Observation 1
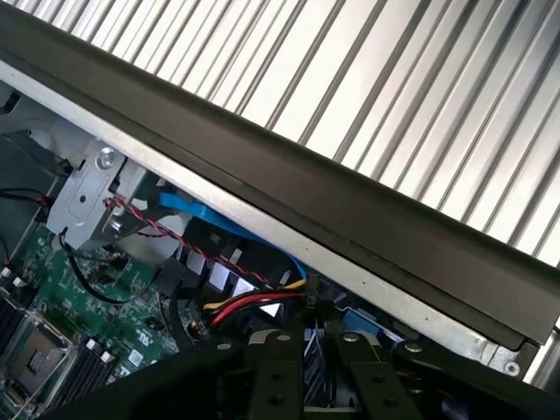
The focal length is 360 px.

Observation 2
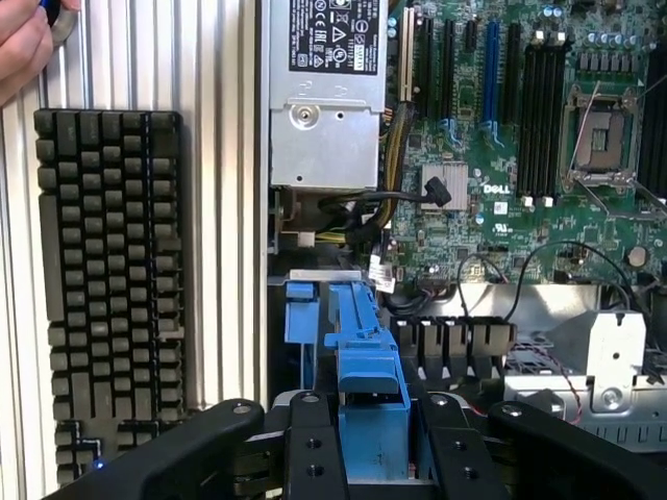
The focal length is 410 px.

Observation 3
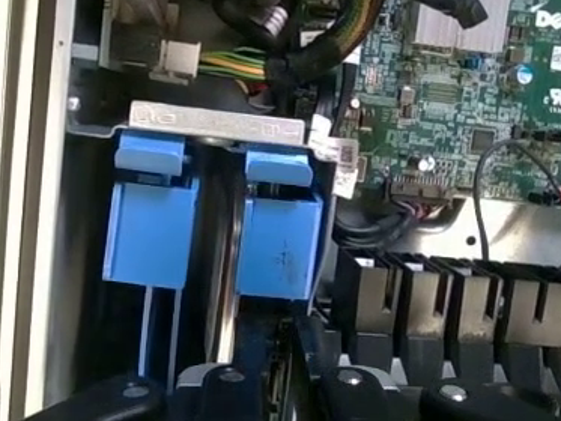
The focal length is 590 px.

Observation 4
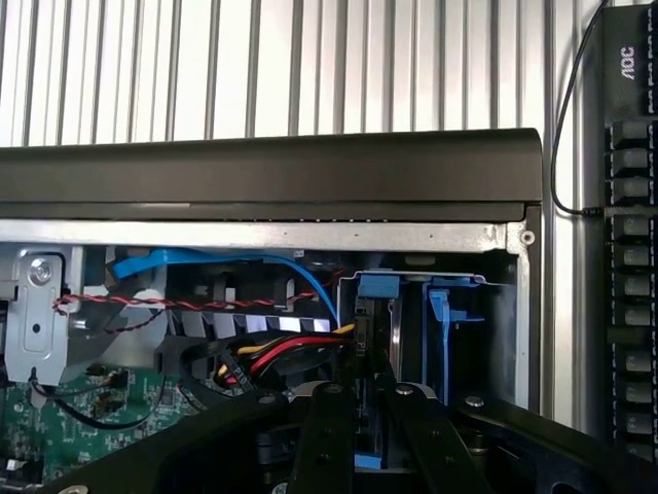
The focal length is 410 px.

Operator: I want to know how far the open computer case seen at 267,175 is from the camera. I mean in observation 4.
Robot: 0.164 meters
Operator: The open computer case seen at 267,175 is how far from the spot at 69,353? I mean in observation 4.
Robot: 0.202 meters
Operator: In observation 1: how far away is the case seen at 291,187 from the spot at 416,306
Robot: 0.074 meters
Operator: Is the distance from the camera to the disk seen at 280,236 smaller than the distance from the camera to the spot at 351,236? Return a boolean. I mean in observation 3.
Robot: True
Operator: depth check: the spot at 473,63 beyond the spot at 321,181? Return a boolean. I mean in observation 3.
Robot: True
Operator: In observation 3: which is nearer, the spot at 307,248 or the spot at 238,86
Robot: The spot at 307,248
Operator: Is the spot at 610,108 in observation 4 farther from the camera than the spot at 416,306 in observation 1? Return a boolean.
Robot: True
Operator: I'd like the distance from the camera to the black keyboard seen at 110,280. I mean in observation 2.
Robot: 0.370 meters
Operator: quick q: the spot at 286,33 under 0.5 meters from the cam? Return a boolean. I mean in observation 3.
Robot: True
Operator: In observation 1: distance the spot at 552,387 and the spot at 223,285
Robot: 0.258 meters
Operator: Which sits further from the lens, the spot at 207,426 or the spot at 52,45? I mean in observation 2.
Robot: The spot at 52,45
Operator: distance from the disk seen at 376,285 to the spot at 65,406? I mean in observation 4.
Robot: 0.306 meters
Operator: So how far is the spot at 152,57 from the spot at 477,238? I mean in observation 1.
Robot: 0.416 meters
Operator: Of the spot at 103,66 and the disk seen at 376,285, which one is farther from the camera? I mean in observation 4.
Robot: The spot at 103,66
